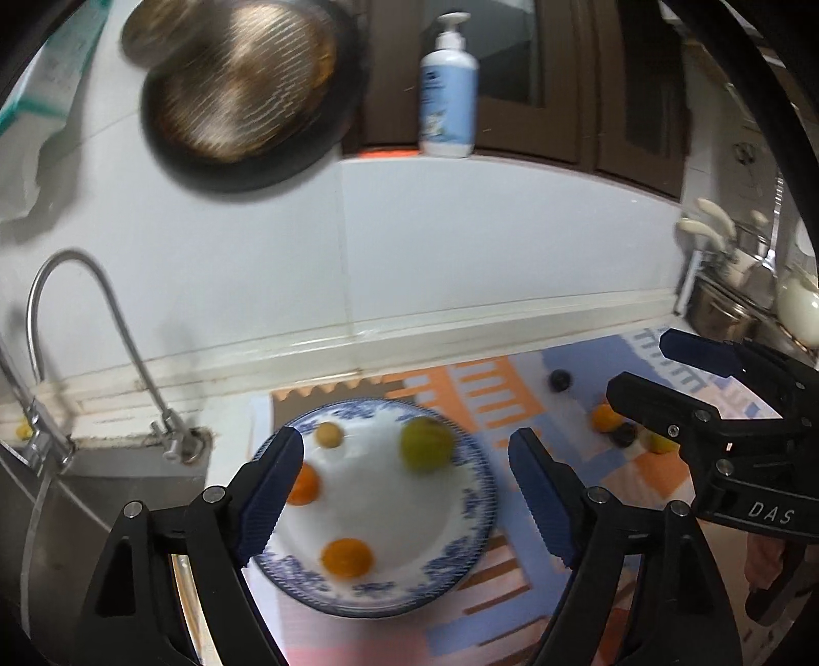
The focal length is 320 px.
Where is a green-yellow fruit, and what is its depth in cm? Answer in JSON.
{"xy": [426, 449], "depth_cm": 24.7}
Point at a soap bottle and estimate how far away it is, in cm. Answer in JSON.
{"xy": [447, 88], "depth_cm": 24.3}
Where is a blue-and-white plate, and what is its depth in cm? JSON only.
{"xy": [476, 516], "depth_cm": 21.9}
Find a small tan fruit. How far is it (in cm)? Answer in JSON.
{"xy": [328, 435], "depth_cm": 28.1}
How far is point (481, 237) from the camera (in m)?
0.348
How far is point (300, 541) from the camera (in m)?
0.204
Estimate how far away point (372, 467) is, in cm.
26.9
